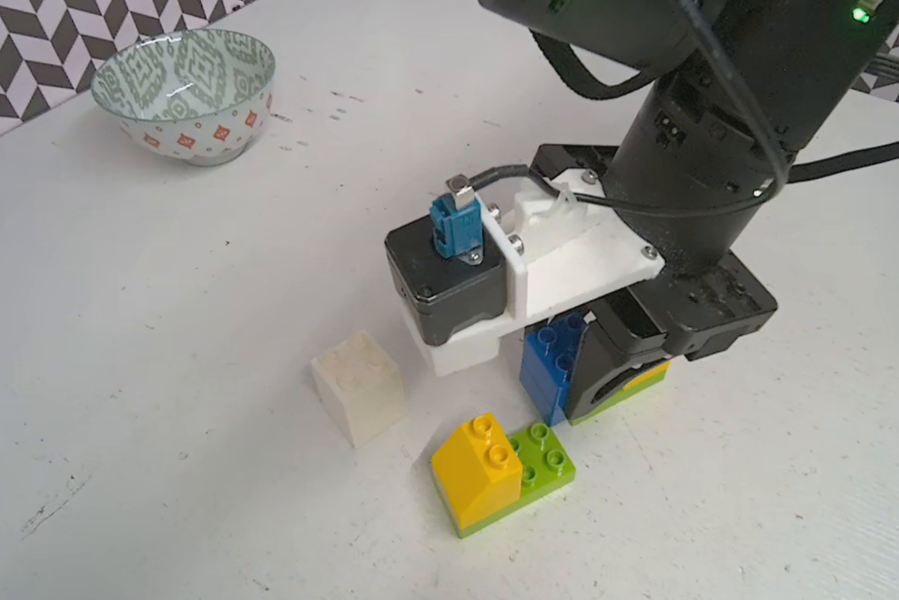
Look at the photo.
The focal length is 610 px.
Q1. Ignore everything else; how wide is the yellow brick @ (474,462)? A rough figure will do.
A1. 4 cm

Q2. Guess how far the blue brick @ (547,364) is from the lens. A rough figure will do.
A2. 29 cm

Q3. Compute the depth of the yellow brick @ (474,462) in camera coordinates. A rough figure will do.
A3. 26 cm

